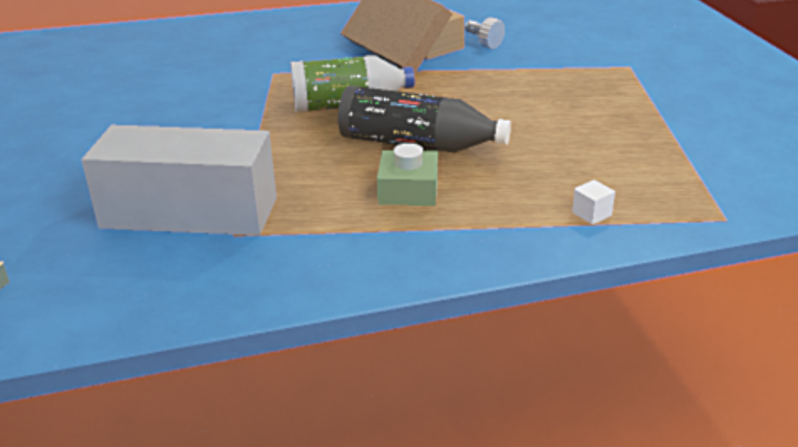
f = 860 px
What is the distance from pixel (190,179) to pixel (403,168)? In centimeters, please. 24
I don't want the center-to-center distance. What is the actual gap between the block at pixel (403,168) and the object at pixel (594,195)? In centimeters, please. 16
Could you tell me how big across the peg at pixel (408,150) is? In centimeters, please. 3
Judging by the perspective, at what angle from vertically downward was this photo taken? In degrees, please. 56
